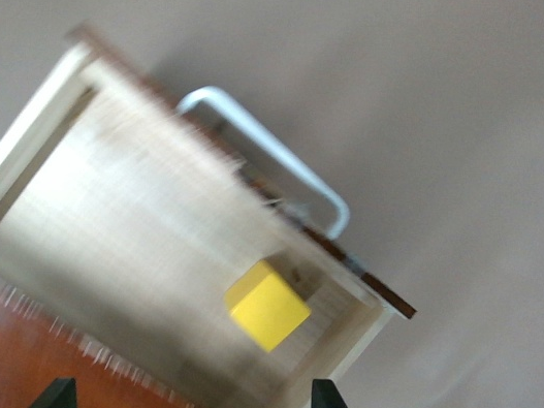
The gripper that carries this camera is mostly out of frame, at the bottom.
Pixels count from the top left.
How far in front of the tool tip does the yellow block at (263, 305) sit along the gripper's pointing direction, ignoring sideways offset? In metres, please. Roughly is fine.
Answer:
0.15 m
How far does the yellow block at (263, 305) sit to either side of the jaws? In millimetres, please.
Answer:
right 45 mm
